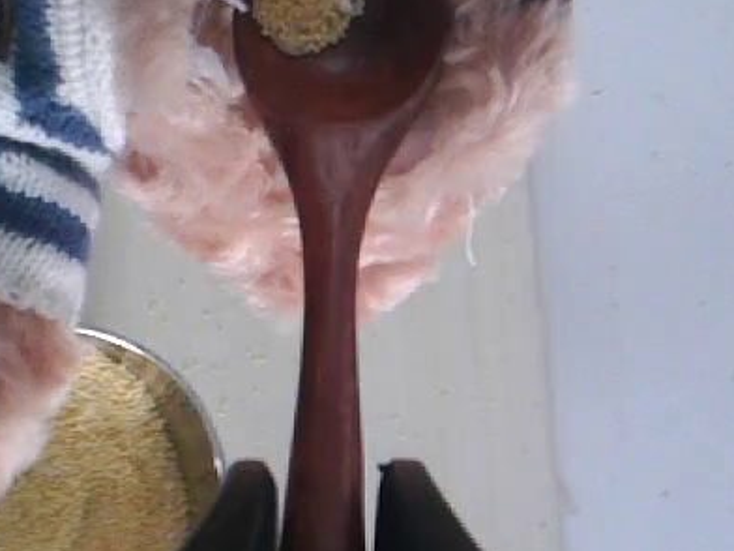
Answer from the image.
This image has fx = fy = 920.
> Is it the case that pixel (34, 497) is closer to the camera than pixel (573, 460)?
yes
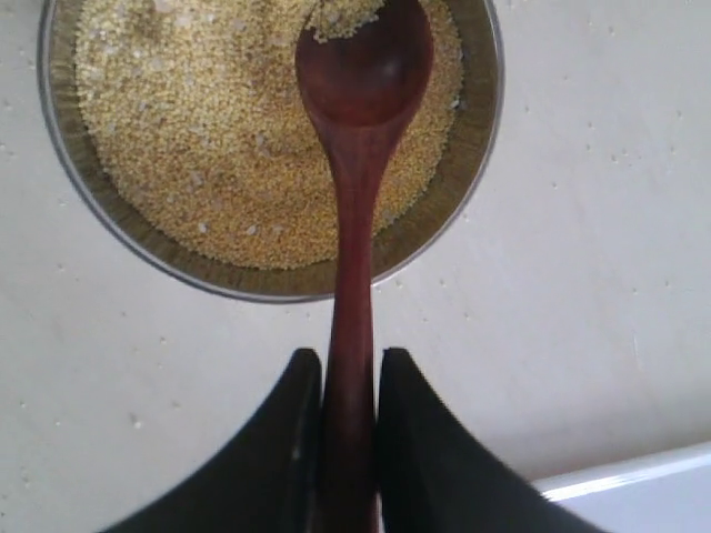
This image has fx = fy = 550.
> Is it the case that pixel (453, 199) is closer to the camera than pixel (622, 202)?
yes
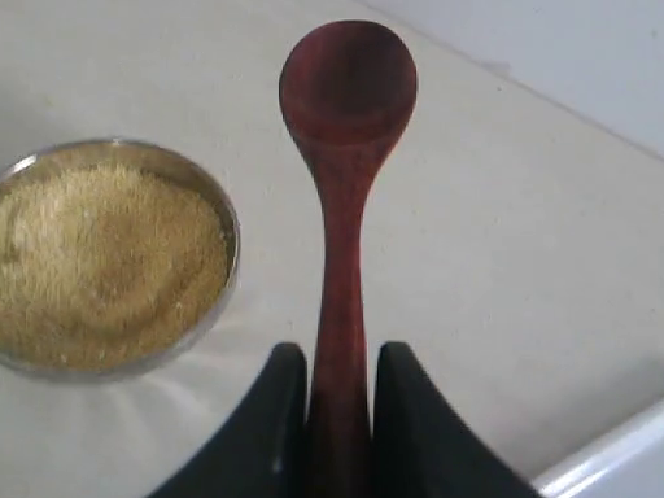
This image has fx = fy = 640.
> Is it the case that pixel (431, 263) is closer to the camera than pixel (475, 71)?
yes
